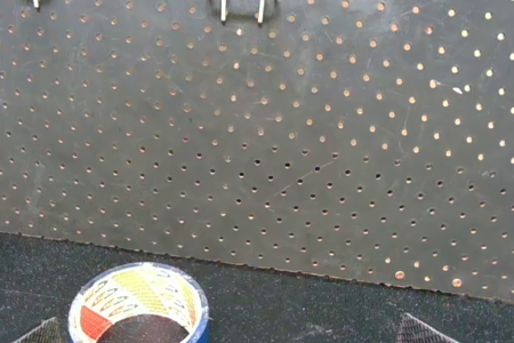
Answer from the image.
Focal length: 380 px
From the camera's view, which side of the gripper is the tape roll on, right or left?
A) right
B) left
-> B
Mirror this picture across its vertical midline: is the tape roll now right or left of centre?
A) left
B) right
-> B
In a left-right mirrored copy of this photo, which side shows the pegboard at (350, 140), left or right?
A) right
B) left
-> B
